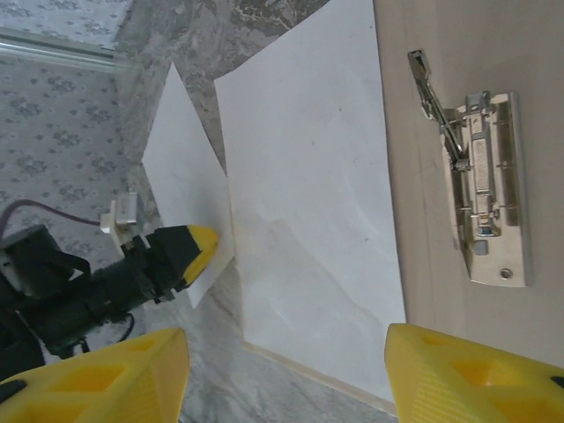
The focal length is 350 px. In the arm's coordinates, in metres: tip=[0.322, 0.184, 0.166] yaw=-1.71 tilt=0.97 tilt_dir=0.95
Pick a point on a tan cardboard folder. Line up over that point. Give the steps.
Tan cardboard folder: at (529, 54)
Where the gripper would land: (500, 266)
Offset right in the picture ~ 0.012 m
Offset up in the picture ~ 0.107 m
Picture right, in the arm's axes = (cos(yaw), sin(yaw)) = (cos(-1.71), sin(-1.71)) = (-0.139, -0.990)
Picture up, in the arm's axes = (-sin(yaw), cos(yaw)) = (0.990, -0.139)
Move = offset right * picture right + offset up * picture up = 0.012 * (-0.139, -0.990) + 0.107 * (0.990, -0.139) = (0.104, -0.027) m
Target = tip + move = (0.322, 0.184) + (0.104, -0.027) = (0.426, 0.157) m
Length of the move = sqrt(0.104**2 + (-0.027)**2) = 0.107 m
Lined up before moving (within 0.02 m)? 0.107 >= 0.02, so no
